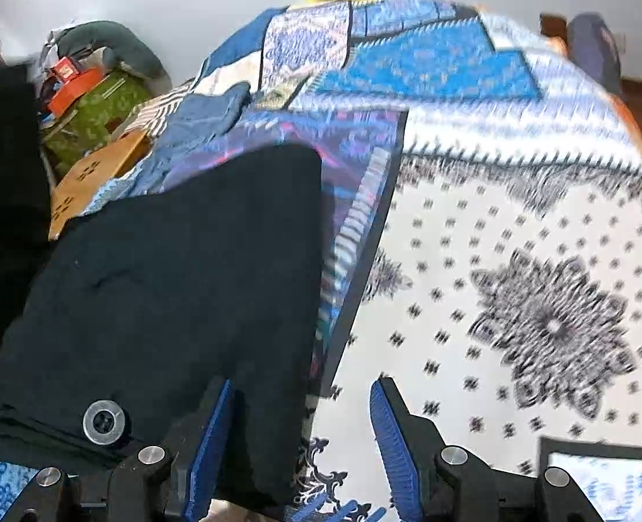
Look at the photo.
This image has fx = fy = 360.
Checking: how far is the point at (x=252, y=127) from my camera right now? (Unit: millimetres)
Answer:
About 320 millimeters
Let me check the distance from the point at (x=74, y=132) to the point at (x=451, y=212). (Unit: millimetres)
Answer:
About 1706 millimeters
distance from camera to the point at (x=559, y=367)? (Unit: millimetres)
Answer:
About 144 millimeters
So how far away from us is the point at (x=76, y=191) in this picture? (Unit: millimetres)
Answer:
About 718 millimeters
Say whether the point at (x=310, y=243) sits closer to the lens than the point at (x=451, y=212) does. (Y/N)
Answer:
Y
